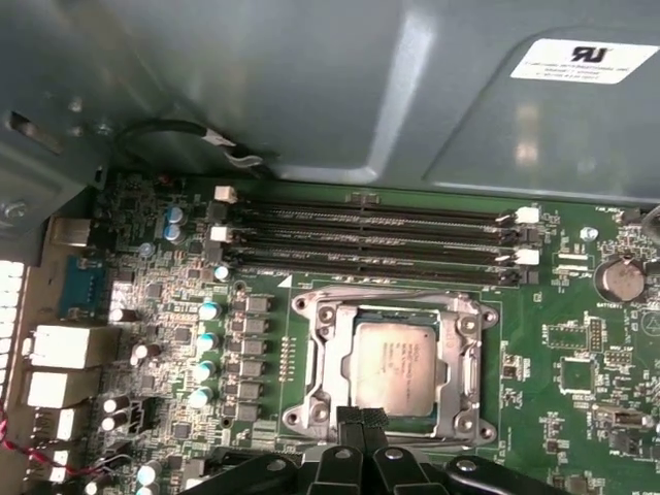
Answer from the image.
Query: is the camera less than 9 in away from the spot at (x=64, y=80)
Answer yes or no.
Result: Yes
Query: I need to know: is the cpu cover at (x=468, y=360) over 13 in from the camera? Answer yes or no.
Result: No
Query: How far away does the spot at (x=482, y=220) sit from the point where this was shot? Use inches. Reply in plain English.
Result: The z-distance from the camera to the spot at (x=482, y=220) is 8.2 in.
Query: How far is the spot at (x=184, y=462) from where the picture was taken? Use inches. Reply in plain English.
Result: The camera depth at the spot at (x=184, y=462) is 7.7 in.
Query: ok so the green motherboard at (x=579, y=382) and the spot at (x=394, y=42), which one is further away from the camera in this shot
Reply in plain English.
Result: Between the green motherboard at (x=579, y=382) and the spot at (x=394, y=42), the one lying at greater depth is the green motherboard at (x=579, y=382).
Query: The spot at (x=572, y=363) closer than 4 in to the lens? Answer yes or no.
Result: No
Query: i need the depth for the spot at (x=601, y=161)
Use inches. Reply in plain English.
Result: The camera is separated from the spot at (x=601, y=161) by 6.6 in.
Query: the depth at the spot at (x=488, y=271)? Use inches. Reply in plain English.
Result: The spot at (x=488, y=271) is at a depth of 8.0 in.
